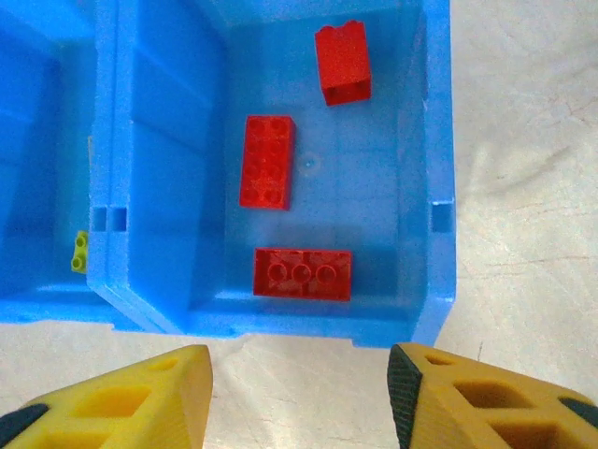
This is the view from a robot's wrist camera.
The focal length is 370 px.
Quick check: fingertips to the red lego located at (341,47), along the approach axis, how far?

~19 cm.

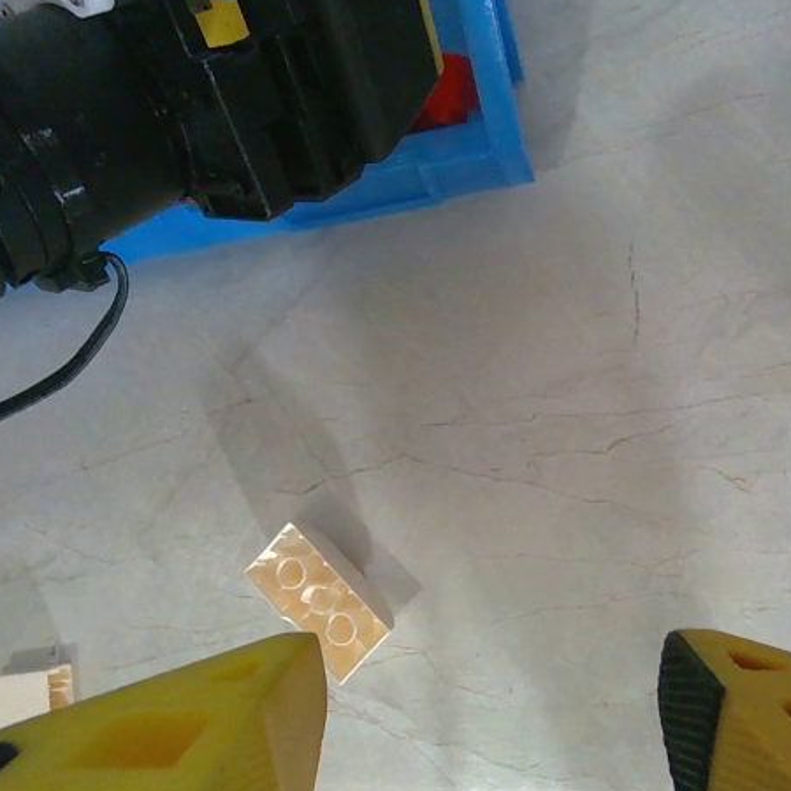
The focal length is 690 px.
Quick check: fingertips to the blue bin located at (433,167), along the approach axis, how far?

~21 cm.

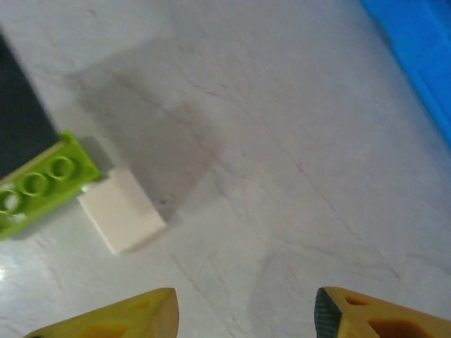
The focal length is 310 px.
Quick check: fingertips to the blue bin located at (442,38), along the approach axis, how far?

~13 cm.

